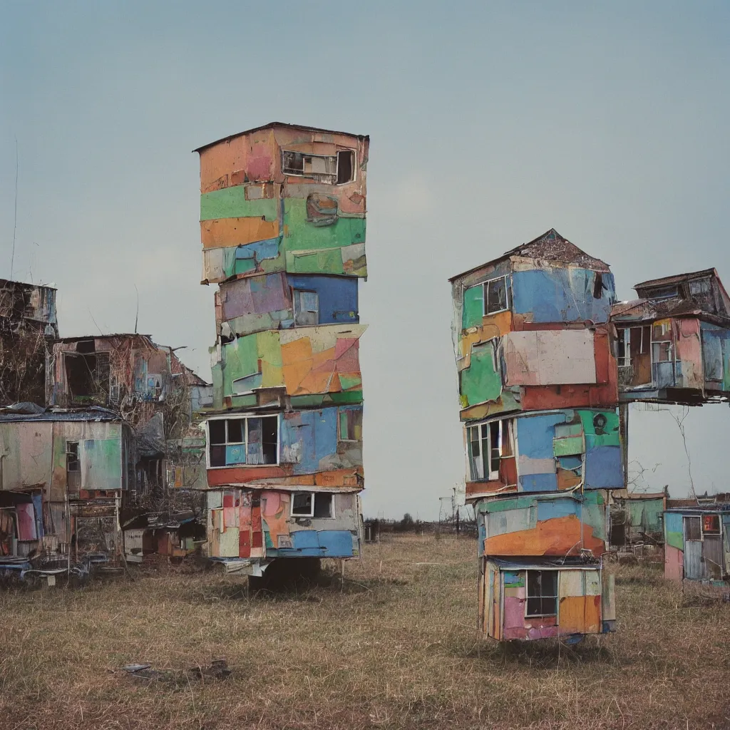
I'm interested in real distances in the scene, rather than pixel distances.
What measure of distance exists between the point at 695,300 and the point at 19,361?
95.4ft

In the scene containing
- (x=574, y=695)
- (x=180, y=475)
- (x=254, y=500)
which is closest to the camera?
(x=574, y=695)

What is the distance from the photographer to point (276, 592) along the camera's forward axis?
27938mm

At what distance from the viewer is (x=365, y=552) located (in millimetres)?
40188

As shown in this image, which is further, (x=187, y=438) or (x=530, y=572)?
(x=187, y=438)

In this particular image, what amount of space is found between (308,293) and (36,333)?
2138 centimetres

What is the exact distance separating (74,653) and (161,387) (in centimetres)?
2835

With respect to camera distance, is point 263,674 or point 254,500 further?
point 254,500

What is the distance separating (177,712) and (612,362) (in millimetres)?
10076

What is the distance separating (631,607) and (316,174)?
14607 mm

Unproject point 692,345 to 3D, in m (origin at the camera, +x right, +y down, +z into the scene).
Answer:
(10.09, -0.60, 30.09)

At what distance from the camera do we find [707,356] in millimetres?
30250

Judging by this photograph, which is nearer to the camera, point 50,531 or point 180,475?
point 50,531

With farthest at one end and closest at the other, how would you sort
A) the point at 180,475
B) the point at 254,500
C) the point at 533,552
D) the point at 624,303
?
the point at 180,475, the point at 624,303, the point at 254,500, the point at 533,552

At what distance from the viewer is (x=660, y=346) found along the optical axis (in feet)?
99.7

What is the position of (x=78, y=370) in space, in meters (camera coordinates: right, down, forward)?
(-13.30, 0.25, 45.41)

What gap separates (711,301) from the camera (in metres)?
31.9

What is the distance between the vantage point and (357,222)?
28391mm

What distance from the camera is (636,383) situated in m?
30.6

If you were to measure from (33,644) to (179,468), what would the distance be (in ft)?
81.2

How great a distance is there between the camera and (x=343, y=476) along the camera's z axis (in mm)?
27391

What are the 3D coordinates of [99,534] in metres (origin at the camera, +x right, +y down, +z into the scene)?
(-8.88, 5.66, 32.66)

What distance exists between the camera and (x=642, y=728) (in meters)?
13.5
